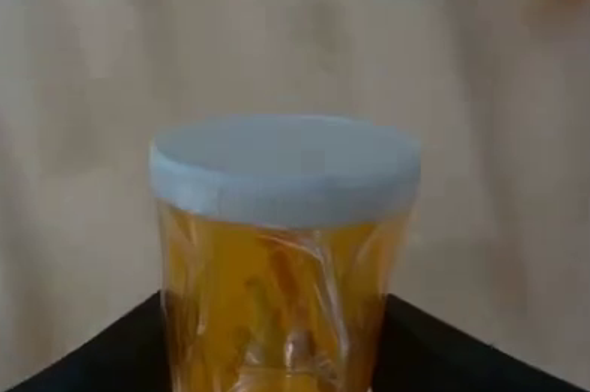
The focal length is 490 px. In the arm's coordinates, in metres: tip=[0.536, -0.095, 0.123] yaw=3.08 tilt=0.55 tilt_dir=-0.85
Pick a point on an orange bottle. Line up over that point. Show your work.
Orange bottle: at (279, 301)
Going straight down, the gripper lands at: (277, 316)
Error right in the picture ≈ 0.013 m
Error up in the picture ≈ 0.007 m
Picture right, in the arm's axes = (cos(yaw), sin(yaw)) = (cos(3.08), sin(3.08)) = (-0.998, 0.062)
Picture up, in the arm's axes = (-sin(yaw), cos(yaw)) = (-0.062, -0.998)
Move = error right * picture right + error up * picture up = 0.013 * (-0.998, 0.062) + 0.007 * (-0.062, -0.998) = (-0.013, -0.006) m
New position = tip + move = (0.536, -0.095) + (-0.013, -0.006) = (0.523, -0.101) m
Length of the move = sqrt((-0.013)^2 + (-0.006)^2) = 0.014 m
Already lined up (within 0.02 m)? 0.014 < 0.02, so yes
